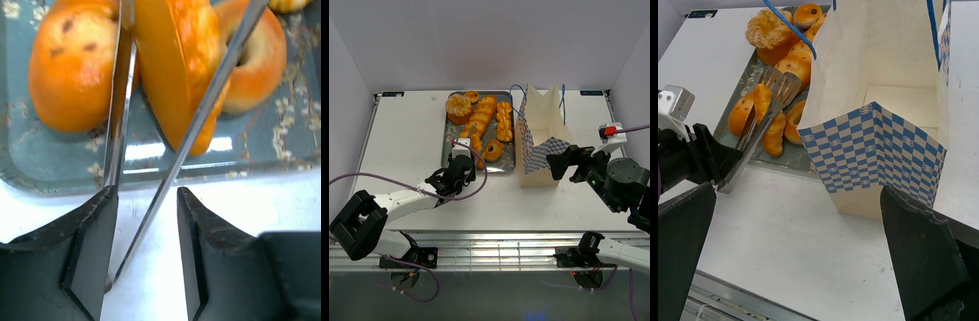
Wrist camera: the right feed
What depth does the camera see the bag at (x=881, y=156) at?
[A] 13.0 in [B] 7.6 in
[A]
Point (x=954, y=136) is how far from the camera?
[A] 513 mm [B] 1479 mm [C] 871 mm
[A]
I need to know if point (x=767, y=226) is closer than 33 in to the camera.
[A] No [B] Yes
[B]
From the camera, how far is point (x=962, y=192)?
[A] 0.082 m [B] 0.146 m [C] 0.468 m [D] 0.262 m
[C]
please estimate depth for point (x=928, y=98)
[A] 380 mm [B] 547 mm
[B]
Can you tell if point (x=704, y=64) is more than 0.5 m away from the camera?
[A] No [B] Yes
[B]
